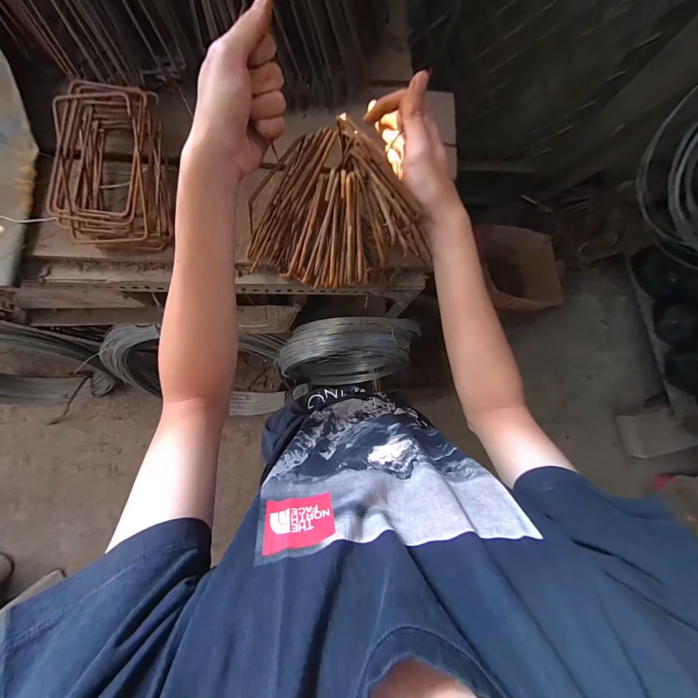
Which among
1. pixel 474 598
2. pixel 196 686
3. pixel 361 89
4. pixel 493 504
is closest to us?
pixel 196 686

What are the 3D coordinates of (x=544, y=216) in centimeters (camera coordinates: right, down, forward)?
(95.5, -64.7, 148.2)

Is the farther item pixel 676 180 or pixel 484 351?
pixel 676 180

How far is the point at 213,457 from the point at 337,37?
0.602 meters

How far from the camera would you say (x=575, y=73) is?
0.946 metres

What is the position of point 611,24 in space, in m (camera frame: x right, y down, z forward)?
(0.728, -0.900, 0.841)

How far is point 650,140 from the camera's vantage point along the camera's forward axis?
1180 millimetres

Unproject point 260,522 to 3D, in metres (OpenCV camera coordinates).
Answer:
(-0.065, 0.128, 0.224)

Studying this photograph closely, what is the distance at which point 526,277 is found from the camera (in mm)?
1277

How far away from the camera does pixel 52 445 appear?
1.333m

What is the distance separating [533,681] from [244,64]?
42.0 cm

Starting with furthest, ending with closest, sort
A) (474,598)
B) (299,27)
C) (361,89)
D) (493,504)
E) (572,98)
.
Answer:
(572,98) → (361,89) → (299,27) → (493,504) → (474,598)

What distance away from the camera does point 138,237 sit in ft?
1.412

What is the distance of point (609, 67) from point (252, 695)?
154.4 centimetres

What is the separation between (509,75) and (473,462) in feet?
4.006

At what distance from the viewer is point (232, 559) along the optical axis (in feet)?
0.636

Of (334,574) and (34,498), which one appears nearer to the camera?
(334,574)

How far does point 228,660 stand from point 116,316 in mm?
877

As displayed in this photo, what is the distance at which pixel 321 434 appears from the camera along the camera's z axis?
1.146 ft

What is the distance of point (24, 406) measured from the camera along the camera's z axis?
1340 millimetres

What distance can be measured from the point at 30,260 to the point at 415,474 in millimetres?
597

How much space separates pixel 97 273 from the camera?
461 millimetres

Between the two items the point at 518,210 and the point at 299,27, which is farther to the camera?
the point at 518,210
